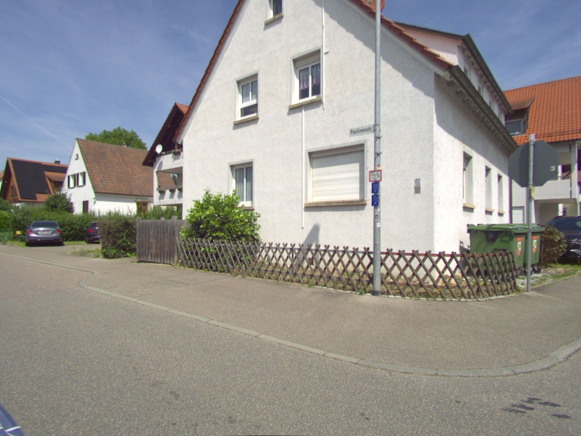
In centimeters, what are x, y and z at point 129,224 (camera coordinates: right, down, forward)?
(-596, 24, 1309)

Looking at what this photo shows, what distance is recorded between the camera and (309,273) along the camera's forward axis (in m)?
9.25

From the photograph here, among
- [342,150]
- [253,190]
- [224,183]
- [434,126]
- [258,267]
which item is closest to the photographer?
[434,126]

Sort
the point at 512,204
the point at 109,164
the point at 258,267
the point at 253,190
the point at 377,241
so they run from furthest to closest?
the point at 109,164 → the point at 512,204 → the point at 253,190 → the point at 258,267 → the point at 377,241

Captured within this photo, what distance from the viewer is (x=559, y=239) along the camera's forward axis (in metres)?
10.7

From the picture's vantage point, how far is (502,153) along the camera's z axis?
14727mm

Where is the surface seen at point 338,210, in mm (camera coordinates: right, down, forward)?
(1197, -195, 9269)

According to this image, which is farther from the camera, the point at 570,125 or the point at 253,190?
the point at 570,125

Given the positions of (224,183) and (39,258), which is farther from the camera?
(39,258)

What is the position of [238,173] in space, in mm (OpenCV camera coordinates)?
(-1726, -1433, 11925)

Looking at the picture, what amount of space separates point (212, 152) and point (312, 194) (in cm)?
438

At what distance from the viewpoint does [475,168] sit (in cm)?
1086

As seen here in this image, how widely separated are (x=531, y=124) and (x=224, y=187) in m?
22.7

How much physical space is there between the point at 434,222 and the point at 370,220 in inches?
58.0

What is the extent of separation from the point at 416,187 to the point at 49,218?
2527 cm

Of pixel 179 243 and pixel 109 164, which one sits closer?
pixel 179 243

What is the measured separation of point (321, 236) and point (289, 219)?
3.77ft

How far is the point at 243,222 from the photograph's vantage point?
1014cm

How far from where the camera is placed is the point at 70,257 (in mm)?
14766

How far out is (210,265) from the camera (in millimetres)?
9515

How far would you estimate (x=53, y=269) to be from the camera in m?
11.3

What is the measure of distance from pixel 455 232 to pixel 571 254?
5894 millimetres

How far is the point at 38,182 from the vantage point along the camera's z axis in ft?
150
